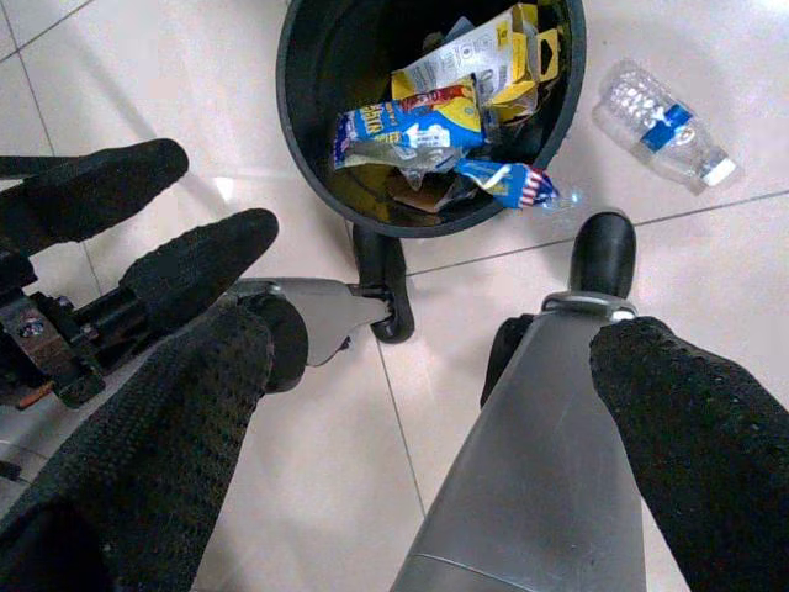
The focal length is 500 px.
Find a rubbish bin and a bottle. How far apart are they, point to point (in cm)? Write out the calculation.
Rubbish bin: at (340, 46), depth ~ 49.0 cm
Bottle: at (639, 111), depth ~ 53.9 cm
Difference across the image ~ 32.6 cm
Depth difference = 53.9 - 49.0 = 4.9 cm
Straight-line distance = sqrt(difference across the image**2 + depth difference**2) = sqrt(32.6**2 + 4.9**2) = 33.0 cm
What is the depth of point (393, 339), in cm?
69.0
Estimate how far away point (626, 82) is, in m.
0.54
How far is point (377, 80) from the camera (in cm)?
56.1
